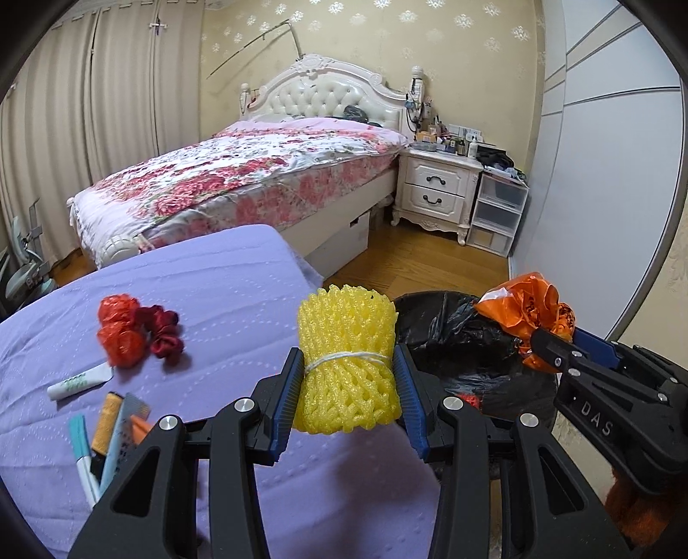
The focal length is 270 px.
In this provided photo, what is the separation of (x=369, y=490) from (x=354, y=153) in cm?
119.2

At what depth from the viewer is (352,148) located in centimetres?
108.6

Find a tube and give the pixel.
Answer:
(80,381)

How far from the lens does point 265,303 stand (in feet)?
0.78

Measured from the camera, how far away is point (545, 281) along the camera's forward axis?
0.14 meters

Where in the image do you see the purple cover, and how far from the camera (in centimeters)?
(194, 301), 23.8 centimeters

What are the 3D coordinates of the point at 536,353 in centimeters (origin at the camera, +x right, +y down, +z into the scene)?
(12.0, 4.1, 13.3)

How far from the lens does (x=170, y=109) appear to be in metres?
1.83

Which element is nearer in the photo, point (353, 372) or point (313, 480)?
point (353, 372)

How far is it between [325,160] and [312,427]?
102.1 centimetres

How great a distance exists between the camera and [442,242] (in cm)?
166.0

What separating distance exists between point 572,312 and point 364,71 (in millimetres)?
2206

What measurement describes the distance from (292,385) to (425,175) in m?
1.68

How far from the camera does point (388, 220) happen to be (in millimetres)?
1813

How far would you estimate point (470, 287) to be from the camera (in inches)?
50.92

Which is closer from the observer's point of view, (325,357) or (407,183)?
(325,357)

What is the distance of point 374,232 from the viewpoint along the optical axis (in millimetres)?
1717

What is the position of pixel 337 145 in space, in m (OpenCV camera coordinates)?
(-0.047, -0.651, 1.067)

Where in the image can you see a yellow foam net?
(348, 366)

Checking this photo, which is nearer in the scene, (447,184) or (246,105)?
(447,184)
